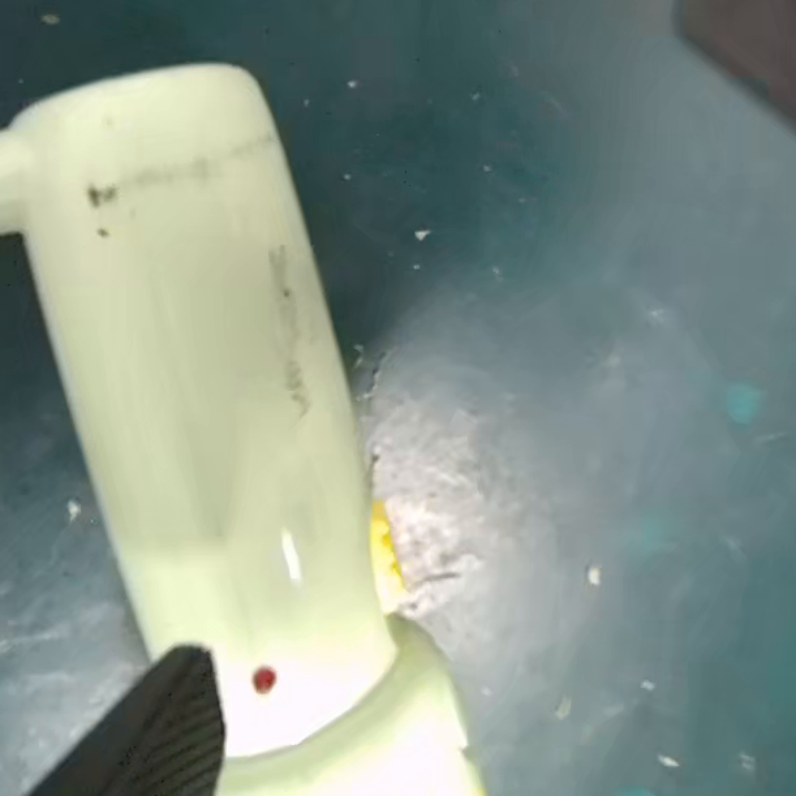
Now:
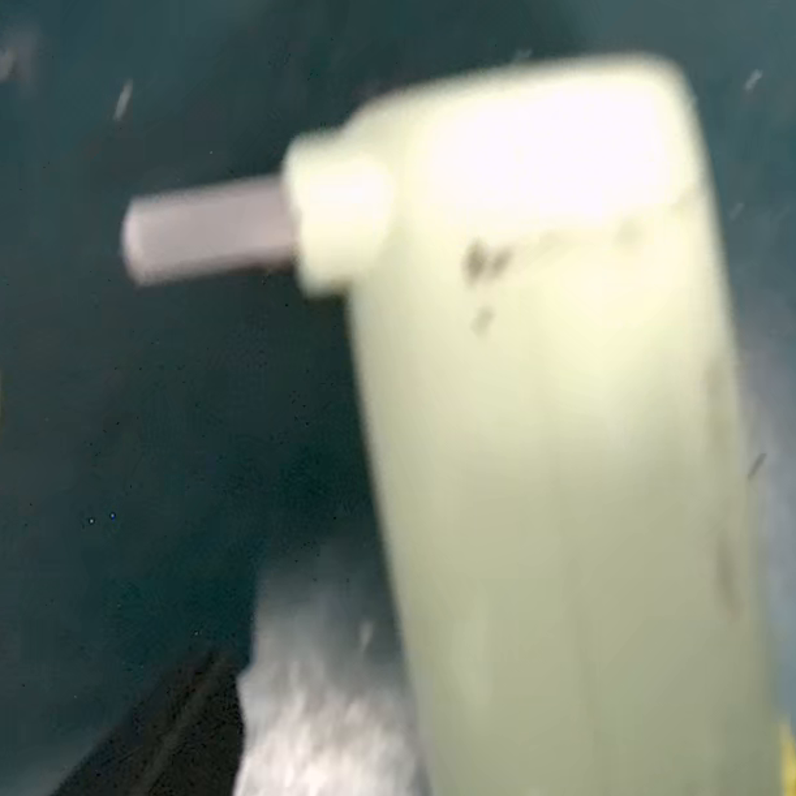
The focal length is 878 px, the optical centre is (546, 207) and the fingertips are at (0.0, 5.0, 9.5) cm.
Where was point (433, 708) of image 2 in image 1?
[111, 508]
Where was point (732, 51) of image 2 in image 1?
[333, 66]
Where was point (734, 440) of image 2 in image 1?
[302, 301]
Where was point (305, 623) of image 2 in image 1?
[27, 507]
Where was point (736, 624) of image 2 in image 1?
[308, 416]
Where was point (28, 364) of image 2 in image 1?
out of view
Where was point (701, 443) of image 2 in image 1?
[271, 300]
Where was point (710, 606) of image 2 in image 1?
[286, 405]
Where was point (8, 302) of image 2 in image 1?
out of view
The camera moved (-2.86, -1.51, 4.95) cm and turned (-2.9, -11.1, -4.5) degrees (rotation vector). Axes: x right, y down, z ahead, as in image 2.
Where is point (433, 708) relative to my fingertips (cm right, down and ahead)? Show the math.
Same point in image 1: (111, 508)
Lens distortion: small
Without the rotation = (111, 508) rotated by (2.9, 11.1, 4.5) degrees = (293, 414)
Parallax in y = 414 - 708 = -294 px
Pixels from centre = 414 - 207 = 207 px
Depth = (focal length * move down - pixels from centre * move ahead) / parallax = (878 * (-1.51) - 207 * 4.95) / (-294) = (-1325.78 - 1024.65) / (-294) = -2350.43 / (-294) = 8.0 cm
Right of the camera ≈ -1.0 cm
Down from the camera ≈ 4.3 cm
From the fingertips = (right, down, depth) - fingertips = (-1.0, 4.3, 8.0) - (0.0, 5.0, 9.5) = (-1.0, -0.7, -1.5) cm
If I closed now, would that point be between the fingertips? maybe
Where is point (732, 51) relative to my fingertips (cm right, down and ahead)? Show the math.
Same point in image 1: (333, 66)
Lens distortion: small
Without the rotation = (333, 66) rotated by (2.9, 11.1, 4.5) degrees = (519, 15)
Parallax in x = 519 - 732 = -213 px
Pixels from centre = 519 - 546 = -27 px
Depth = (focal length * move right - pixels from centre * move ahead) / parallax = (878 * (-2.86) - (-27) * 4.95) / (-213) = (-2511.08 - (-133.65)) / (-213) = -2377.43 / (-213) = 11.2 cm
Right of the camera = (x - centre x) * depth / focal length = (732 - 546) * 11.2 / 878 = 2.4 cm
Down from the camera = (y - centre y) * depth / focal length = (51 - 207) * 11.2 / 878 = -2.0 cm
From the fingertips = (right, down, depth) - fingertips = (2.4, -2.0, 11.2) - (0.0, 5.0, 9.5) = (2.4, -7.0, 1.7) cm
If I closed now, would that point be between the fingertips? no
